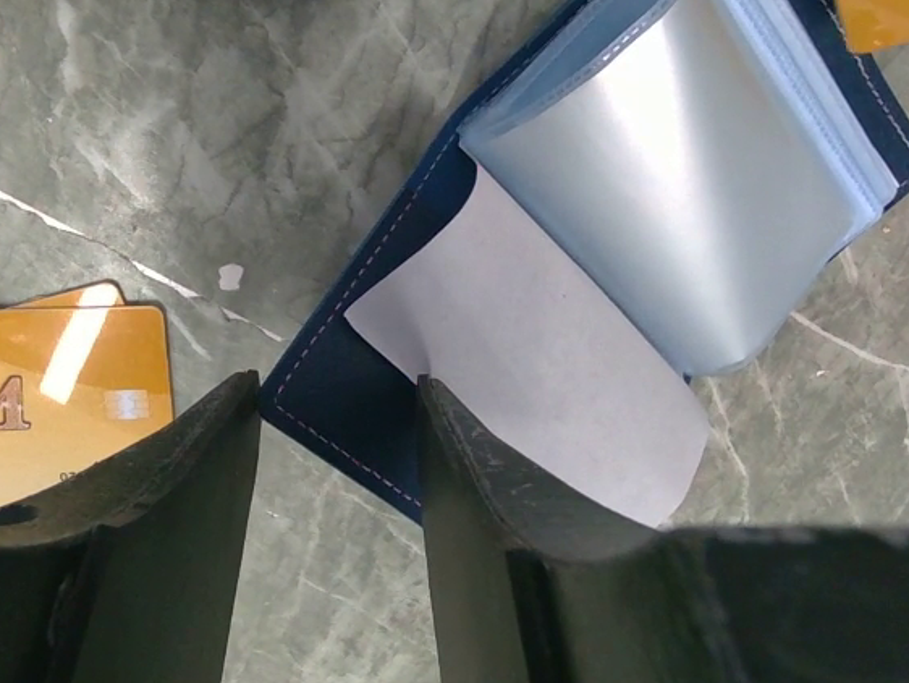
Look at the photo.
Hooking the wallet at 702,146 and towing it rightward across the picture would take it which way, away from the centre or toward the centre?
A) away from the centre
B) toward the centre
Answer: A
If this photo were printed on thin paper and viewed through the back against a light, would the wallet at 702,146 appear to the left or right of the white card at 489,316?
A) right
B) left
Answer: B
